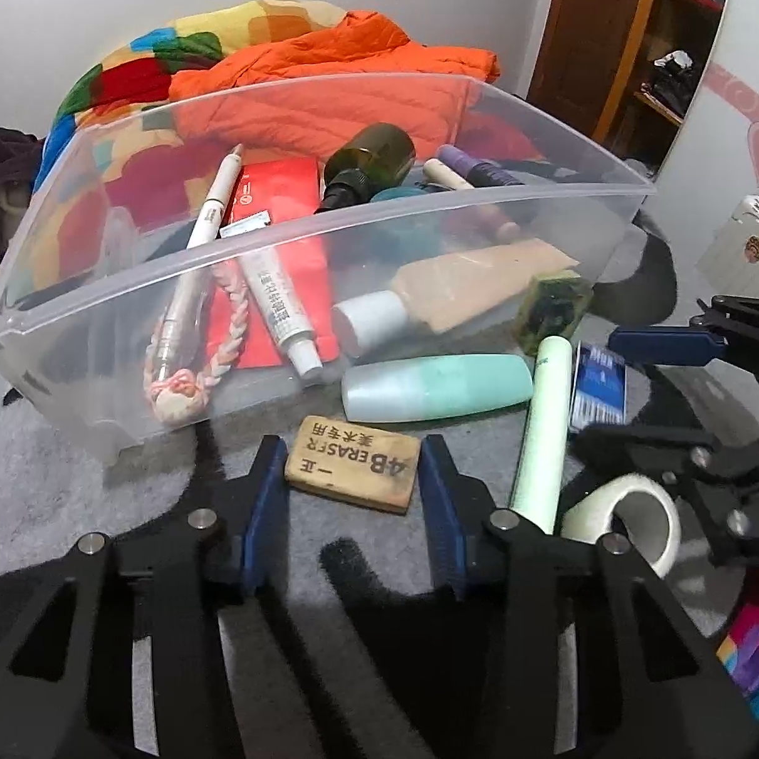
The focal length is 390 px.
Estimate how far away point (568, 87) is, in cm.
155.5
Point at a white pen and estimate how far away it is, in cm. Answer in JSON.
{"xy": [210, 217], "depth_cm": 16.3}
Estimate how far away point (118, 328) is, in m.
0.082
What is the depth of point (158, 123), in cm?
16.6
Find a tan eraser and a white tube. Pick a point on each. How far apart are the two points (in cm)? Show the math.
Tan eraser: at (335, 460), depth ≈ 11.6 cm
White tube: at (283, 313), depth ≈ 10.5 cm
Gap in the image plane ≈ 4.6 cm
Depth gap = 11.6 − 10.5 = 1.1 cm
Straight-line distance = √(gap in the image plane² + depth gap²) = √(4.6² + 1.1²) = 4.7 cm
